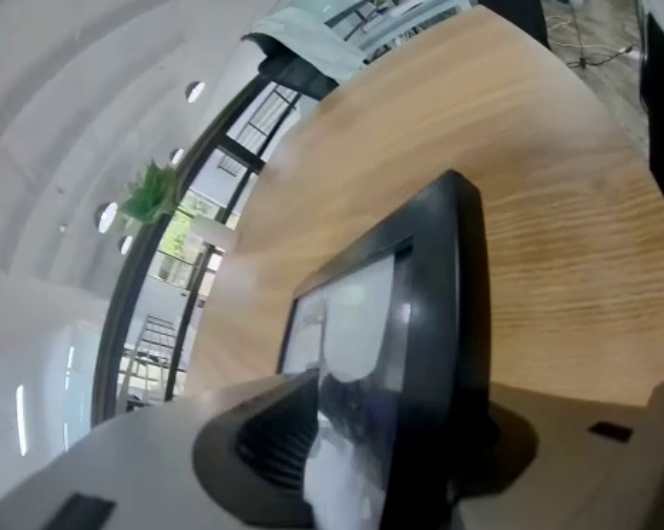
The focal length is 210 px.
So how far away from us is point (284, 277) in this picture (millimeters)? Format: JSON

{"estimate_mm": 287}

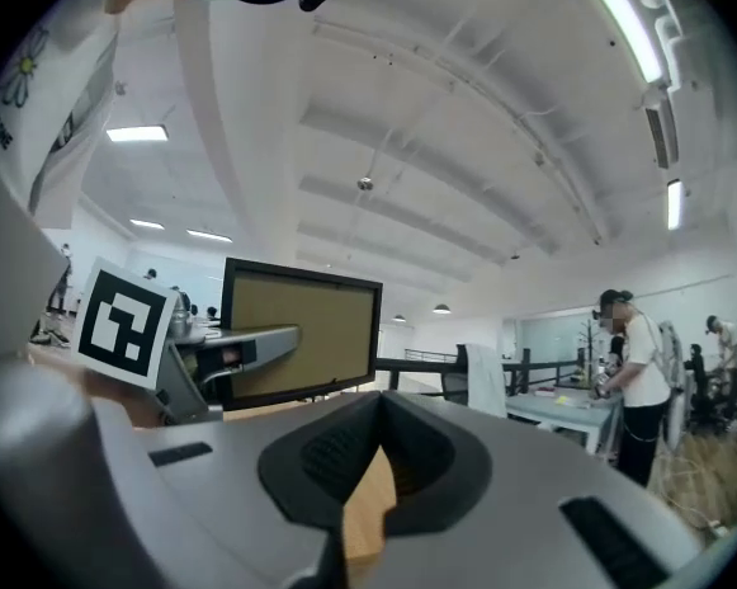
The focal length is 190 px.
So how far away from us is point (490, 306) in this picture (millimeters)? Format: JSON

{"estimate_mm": 4592}

